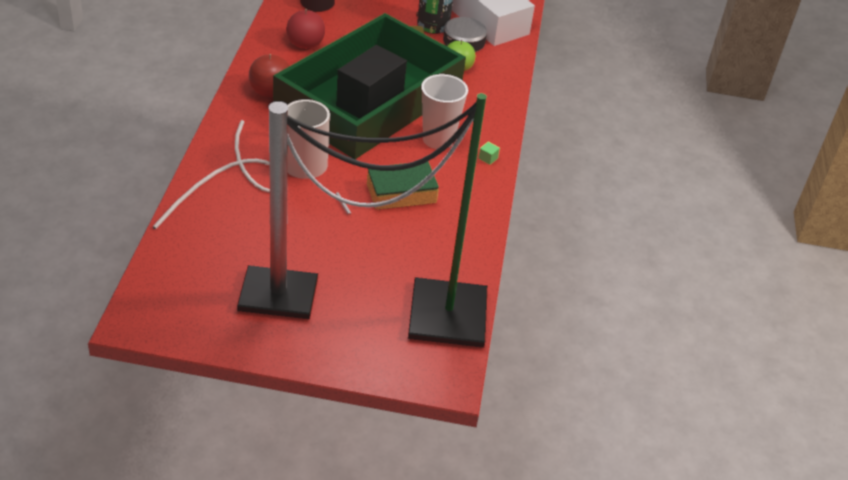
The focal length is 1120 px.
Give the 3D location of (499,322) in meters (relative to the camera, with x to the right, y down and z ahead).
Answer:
(0.189, 0.207, 2.805)

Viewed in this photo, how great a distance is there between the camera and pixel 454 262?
1.615 metres

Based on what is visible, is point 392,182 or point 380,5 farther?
point 380,5

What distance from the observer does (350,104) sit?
6.620 ft

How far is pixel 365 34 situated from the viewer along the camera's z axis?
2.123m

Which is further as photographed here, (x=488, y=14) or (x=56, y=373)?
(x=56, y=373)

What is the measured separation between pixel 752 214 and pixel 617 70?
2.416 ft

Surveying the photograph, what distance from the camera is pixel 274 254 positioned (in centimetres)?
162.2

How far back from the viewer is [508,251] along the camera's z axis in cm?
299.5

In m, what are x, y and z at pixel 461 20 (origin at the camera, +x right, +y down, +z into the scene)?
(0.075, -0.438, 2.233)

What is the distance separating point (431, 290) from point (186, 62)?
202.1 cm

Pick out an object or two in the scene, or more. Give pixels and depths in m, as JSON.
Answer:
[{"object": "cube", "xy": [489, 153], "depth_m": 1.952}, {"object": "can", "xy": [465, 32], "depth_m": 2.203}]

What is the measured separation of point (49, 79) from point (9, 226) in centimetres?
64.4

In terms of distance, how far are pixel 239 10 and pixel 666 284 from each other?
5.609 ft

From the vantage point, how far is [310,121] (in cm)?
190.4

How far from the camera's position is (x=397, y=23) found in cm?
213.4

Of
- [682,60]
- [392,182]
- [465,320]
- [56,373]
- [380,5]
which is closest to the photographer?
[465,320]

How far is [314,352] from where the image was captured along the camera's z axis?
1623 millimetres
